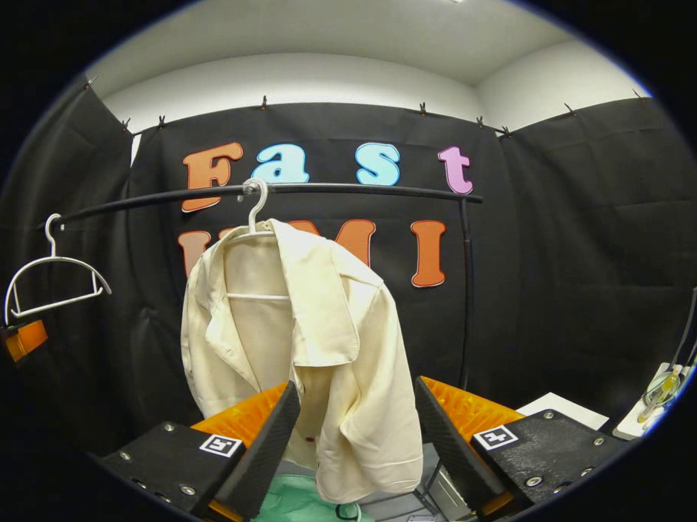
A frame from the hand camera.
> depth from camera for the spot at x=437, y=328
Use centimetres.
101.5 centimetres
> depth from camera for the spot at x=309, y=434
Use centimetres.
32.9 centimetres
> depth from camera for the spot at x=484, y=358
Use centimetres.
106.7 centimetres
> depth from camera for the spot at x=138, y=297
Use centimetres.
76.3 centimetres
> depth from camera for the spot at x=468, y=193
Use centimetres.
103.9 centimetres
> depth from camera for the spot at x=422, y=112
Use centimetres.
104.8 centimetres
